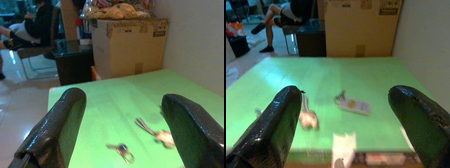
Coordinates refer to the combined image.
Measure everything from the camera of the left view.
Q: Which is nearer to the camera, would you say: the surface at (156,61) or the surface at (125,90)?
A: The surface at (125,90) sits closer.
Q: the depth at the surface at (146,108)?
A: It's 0.473 m away.
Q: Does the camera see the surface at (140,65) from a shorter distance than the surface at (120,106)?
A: Nope
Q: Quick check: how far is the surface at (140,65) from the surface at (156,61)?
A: They're about 0.102 m apart.
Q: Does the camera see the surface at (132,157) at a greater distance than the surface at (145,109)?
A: Nope
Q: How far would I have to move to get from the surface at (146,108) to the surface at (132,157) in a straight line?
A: Around 0.190 m, point to point.
